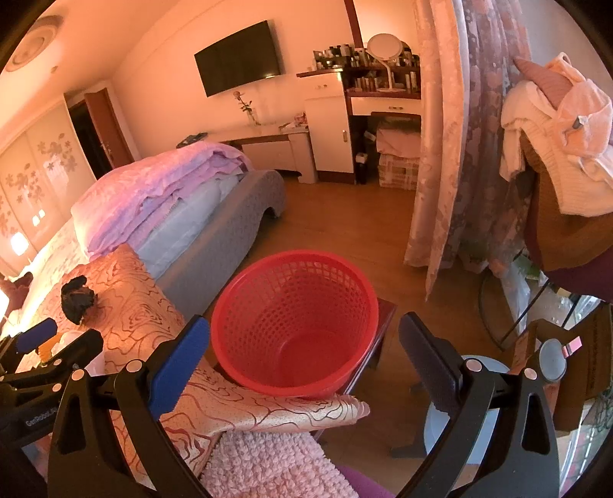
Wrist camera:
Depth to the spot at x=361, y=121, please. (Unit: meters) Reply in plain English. The distance between the camera and the spot at x=361, y=121 comes out to 1.37 m.
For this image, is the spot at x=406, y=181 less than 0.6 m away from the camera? no
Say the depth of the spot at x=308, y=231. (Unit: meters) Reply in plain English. The spot at x=308, y=231 lies at roughly 1.25 m from the camera.
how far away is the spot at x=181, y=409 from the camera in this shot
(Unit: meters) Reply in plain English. The spot at x=181, y=409 appears at a camera distance of 0.15 m.
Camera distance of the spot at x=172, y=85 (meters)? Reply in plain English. Measured from the camera, the spot at x=172, y=85 is 1.95 m away.
